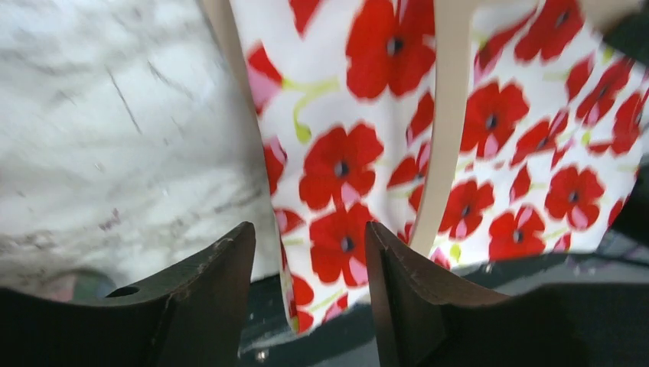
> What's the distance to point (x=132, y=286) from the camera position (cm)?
About 7.8 centimetres from the camera.
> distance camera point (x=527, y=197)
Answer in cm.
I'd say 30.8 centimetres.
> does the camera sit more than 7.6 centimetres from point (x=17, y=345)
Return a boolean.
false
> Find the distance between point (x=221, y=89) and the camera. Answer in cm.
About 16.9 centimetres from the camera.
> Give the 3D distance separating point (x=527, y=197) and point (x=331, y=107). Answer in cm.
My estimate is 23.5 centimetres.
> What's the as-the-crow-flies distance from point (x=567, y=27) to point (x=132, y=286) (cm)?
It's about 28.4 centimetres.
